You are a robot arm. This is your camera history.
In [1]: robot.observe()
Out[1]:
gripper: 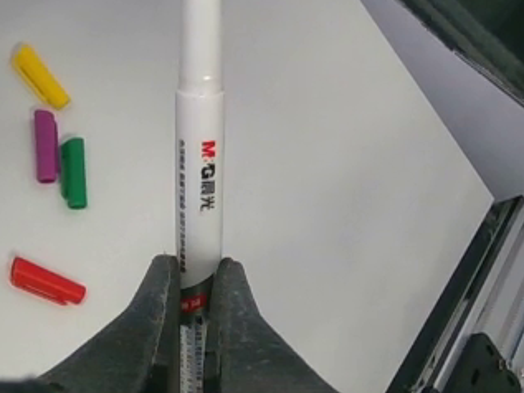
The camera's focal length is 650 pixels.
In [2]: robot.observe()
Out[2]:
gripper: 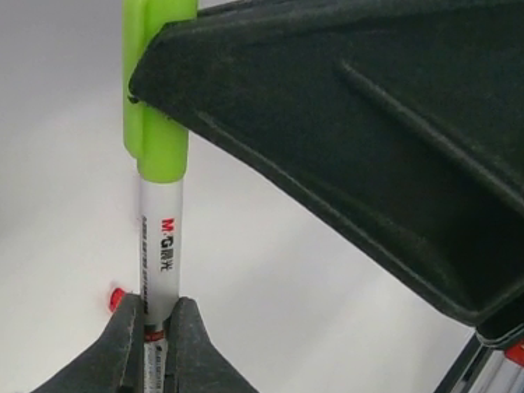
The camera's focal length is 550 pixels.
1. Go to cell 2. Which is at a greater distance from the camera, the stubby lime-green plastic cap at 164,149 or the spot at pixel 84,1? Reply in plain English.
The spot at pixel 84,1 is deeper.
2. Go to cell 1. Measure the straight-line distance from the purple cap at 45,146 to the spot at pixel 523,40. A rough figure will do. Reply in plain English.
About 30 centimeters, straight-line.
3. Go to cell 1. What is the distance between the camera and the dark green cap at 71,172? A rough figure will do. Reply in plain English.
It's 37 centimeters away.
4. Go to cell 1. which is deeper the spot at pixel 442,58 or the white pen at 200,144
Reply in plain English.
The spot at pixel 442,58, I'd say.
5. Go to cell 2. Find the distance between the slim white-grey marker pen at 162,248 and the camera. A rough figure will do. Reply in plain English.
About 13 centimeters from the camera.
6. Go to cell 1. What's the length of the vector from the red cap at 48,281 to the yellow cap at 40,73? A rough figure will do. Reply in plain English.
Estimated: 12 centimeters.
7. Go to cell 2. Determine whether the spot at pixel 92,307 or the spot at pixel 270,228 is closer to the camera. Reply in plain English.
The spot at pixel 92,307, by the look of it.
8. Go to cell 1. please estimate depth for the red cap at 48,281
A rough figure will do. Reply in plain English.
Approximately 34 centimeters.
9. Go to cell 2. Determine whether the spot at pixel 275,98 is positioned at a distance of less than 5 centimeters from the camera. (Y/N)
N
